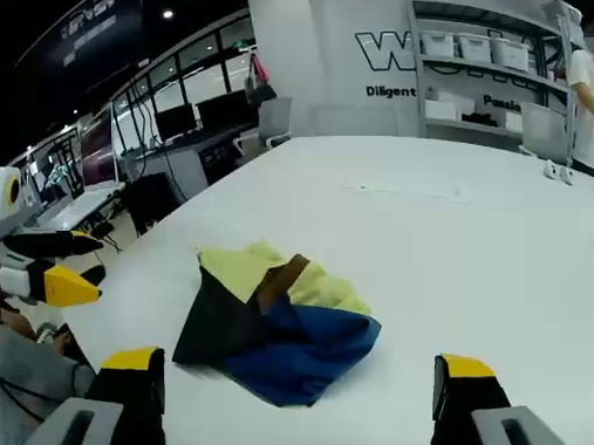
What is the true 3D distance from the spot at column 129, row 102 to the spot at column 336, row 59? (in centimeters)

464.5

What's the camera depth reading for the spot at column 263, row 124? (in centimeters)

233.3

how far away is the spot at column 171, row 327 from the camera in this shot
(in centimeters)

28.5

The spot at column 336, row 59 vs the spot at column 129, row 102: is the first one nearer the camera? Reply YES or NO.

YES

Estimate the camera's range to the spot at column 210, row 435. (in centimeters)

15.8

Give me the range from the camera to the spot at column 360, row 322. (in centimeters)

18.8

